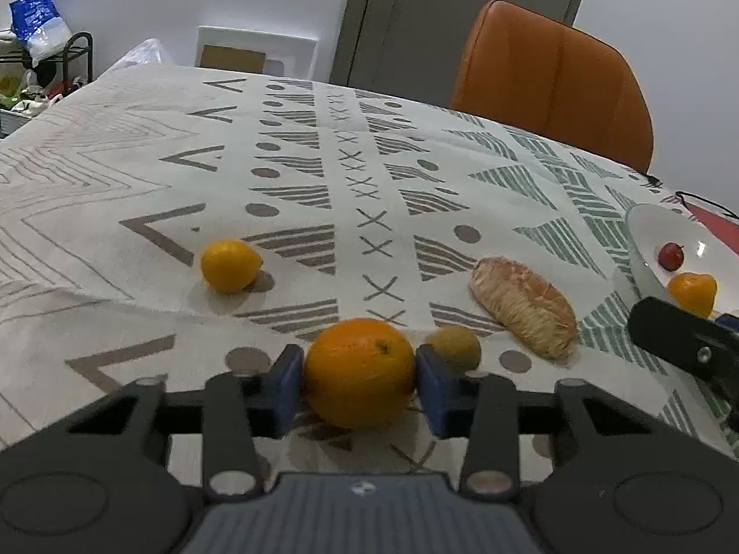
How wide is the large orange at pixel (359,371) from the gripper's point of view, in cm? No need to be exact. roughly 3 cm
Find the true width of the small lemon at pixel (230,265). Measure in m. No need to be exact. roughly 0.03 m
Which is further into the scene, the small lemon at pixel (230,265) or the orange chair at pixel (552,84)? the orange chair
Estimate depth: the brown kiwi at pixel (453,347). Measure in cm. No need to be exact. roughly 17 cm
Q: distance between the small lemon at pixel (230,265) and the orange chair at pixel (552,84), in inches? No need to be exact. roughly 30 in
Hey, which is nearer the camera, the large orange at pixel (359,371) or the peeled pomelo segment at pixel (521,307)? the large orange
